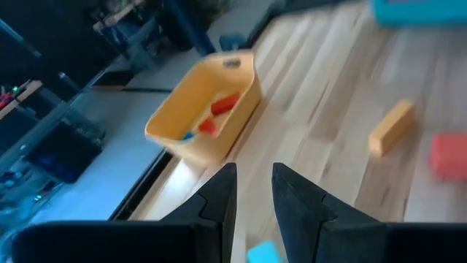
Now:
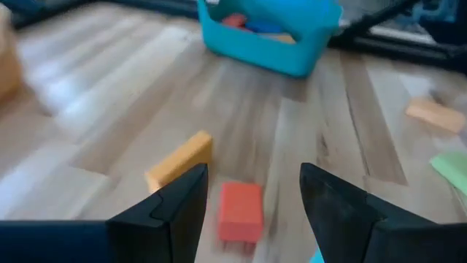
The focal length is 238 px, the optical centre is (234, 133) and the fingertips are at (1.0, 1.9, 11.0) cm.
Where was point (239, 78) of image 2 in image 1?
[422, 42]
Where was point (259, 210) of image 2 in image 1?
out of view
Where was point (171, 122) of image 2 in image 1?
[368, 98]
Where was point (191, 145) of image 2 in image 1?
[397, 112]
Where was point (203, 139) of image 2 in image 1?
[405, 105]
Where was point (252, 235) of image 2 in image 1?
out of view
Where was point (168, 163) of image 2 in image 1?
[383, 127]
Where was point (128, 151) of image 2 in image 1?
[343, 125]
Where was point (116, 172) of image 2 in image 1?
[339, 140]
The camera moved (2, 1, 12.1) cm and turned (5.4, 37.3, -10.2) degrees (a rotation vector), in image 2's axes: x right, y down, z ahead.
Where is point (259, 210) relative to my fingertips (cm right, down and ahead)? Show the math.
Match in image 1: out of view, so can't triangulate
Estimated depth ≈ 15.7 cm
Right of the camera = (x - centre x) × depth / focal length = (259 - 234) × 15.7 / 238 = 1.6 cm
Down from the camera = (y - centre y) × depth / focal length = (210 - 133) × 15.7 / 238 = 5.1 cm
From the fingertips = (right, down, depth) - fingertips = (1.6, 5.1, 15.7) - (1.0, 1.9, 11.0) = (0.6, 3.2, 4.7) cm
Between the fingers? no
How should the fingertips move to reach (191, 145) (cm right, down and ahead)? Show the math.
Match in image 1: (397, 112)
Lens distortion: small
Without the rotation = (397, 112) rotated by (-5.4, -37.3, 10.2) degrees = (222, 148)
Shift in x = 222 - 191 = 31 px
Pixels from centre = 222 - 234 = -12 px
Depth = (focal length × move right - pixels from centre × move ahead) / shift = (238 × 2 - (-12) × 12.1) / 31 = (476 - (-145.2)) / 31 = 621.2 / 31 = 20.0 cm
Right of the camera = (x - centre x) × depth / focal length = (191 - 234) × 20.0 / 238 = -3.6 cm
Down from the camera = (y - centre y) × depth / focal length = (145 - 133) × 20.0 / 238 = 1.0 cm
From the fingertips = (right, down, depth) - fingertips = (-3.6, 1.0, 20.0) - (1.0, 1.9, 11.0) = (-4.6, -0.9, 9.0) cm
Between the fingers? no
